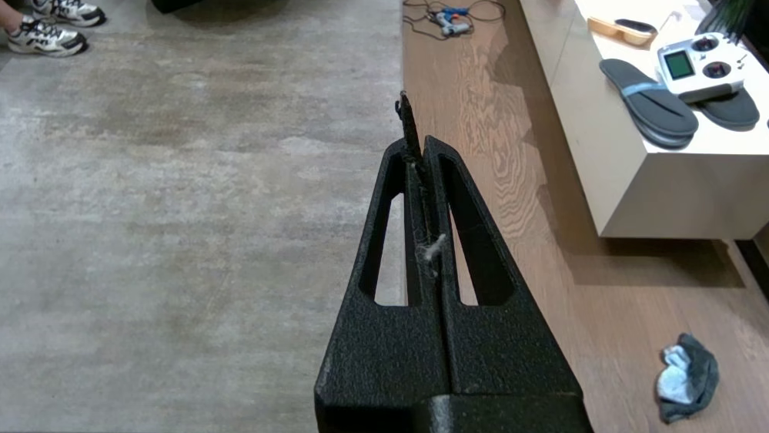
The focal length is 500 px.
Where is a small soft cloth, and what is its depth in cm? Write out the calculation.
Position in the image: (690, 376)
Edges: (682, 418), (695, 338)
Span in pixels = sqrt((695 - 682)^2 + (418 - 338)^2) = 81 px
Actual span ≈ 18.2 cm
Distance from the camera = focal length * actual span / span in pixels = 500 * 18.2 / 81 = 112.3 cm
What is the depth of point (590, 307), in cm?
120.9
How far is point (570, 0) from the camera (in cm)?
143.2
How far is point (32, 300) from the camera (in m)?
1.20
